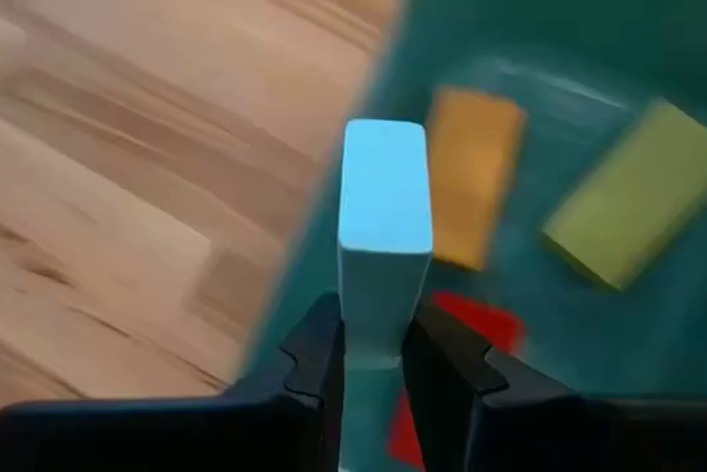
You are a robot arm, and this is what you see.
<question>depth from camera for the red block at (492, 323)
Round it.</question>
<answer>15 cm</answer>
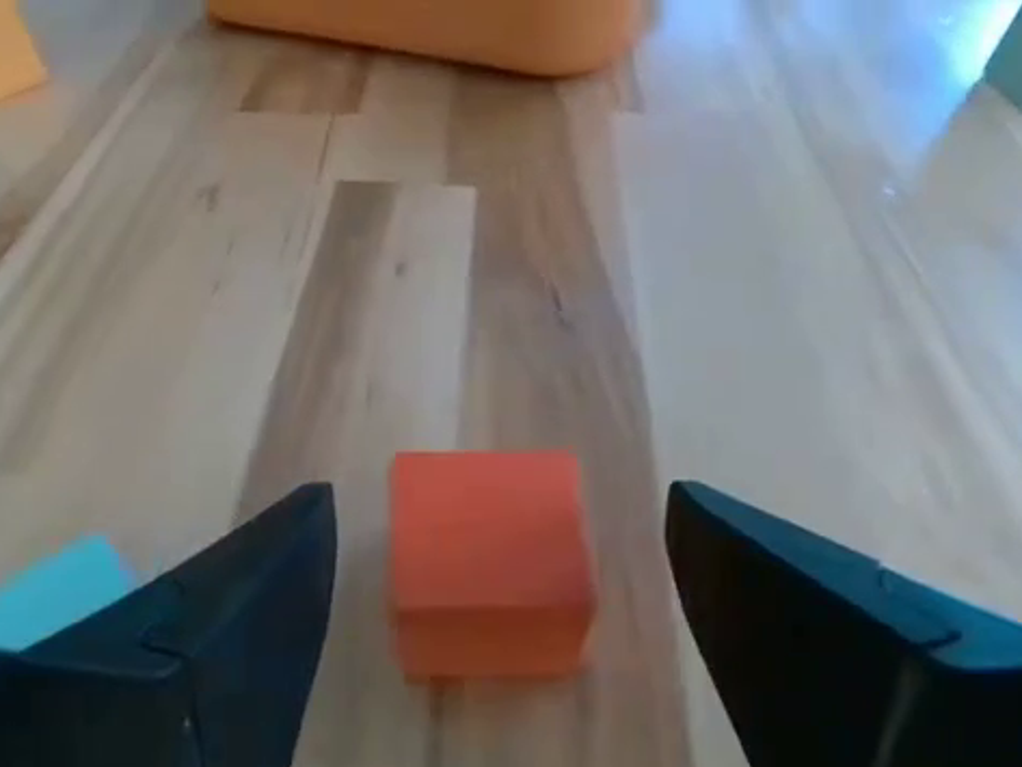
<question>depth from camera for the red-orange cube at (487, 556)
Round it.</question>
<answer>11 cm</answer>
